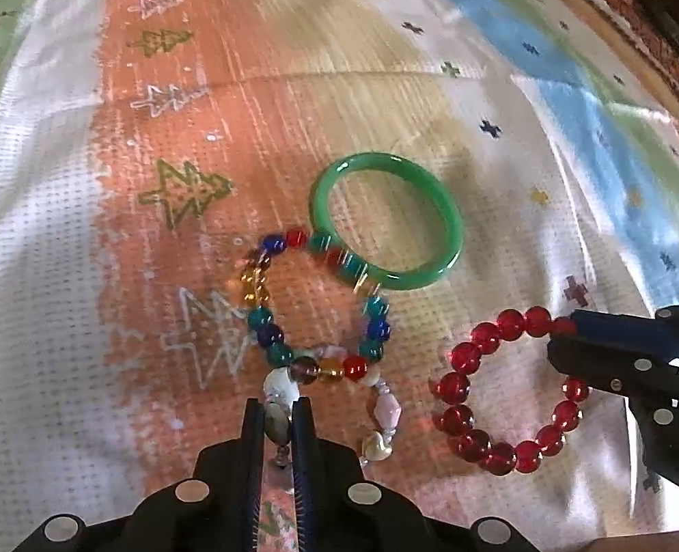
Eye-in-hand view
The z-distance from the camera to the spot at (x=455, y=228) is 20.0 centimeters.
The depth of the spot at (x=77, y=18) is 22.5 centimeters.
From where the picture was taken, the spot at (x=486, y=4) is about 37.6 centimeters away.
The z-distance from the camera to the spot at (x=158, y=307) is 14.7 centimeters.
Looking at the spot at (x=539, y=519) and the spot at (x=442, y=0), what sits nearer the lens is the spot at (x=539, y=519).
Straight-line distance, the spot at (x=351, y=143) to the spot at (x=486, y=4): 32.8 centimeters.
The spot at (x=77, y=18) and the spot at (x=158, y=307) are 25.4 centimeters apart.
